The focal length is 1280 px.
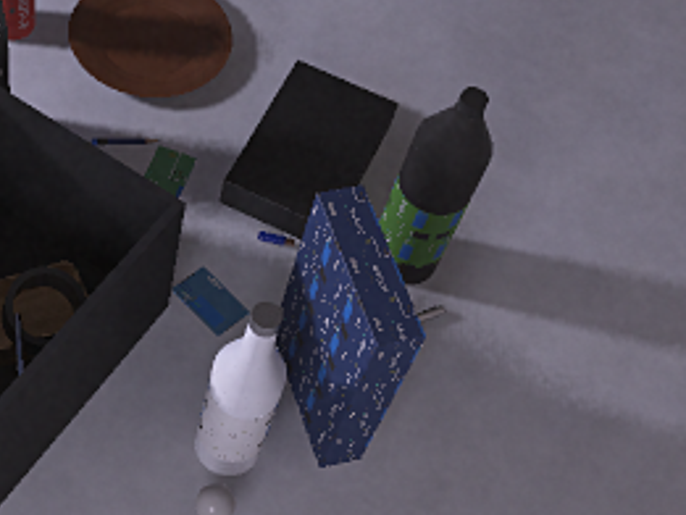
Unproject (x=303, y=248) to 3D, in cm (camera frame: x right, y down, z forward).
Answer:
(-4.3, -1.0, 138.2)

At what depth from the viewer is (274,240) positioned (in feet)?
5.30

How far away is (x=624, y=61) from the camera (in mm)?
1910

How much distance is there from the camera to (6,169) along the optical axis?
1.50 meters

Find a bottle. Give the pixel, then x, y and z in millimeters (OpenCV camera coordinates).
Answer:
[437, 185], at (103, -80, 1457)

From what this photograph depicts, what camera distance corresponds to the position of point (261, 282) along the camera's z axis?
1589mm

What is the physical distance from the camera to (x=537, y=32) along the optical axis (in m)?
1.91

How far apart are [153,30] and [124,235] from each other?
1.405 feet

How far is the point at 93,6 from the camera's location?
5.779ft

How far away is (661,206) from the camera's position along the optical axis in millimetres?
1778

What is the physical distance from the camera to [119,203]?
4.640ft

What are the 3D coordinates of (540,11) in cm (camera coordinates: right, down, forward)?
(28.0, -35.5, 193.4)
